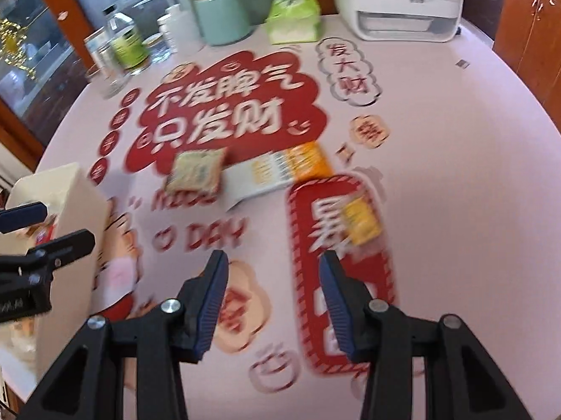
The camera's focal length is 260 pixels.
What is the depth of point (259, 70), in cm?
42.3
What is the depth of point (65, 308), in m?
0.20
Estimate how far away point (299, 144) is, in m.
0.32
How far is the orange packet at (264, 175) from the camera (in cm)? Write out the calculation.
Real size ~ 12.0 cm
Endpoints: (223, 188), (325, 156)
Size in the image = sqrt((325 - 223)**2 + (188 - 156)**2) = 107 px
Depth = focal length * real size / size in the image = 260 * 12.0 / 107 = 29.2 cm
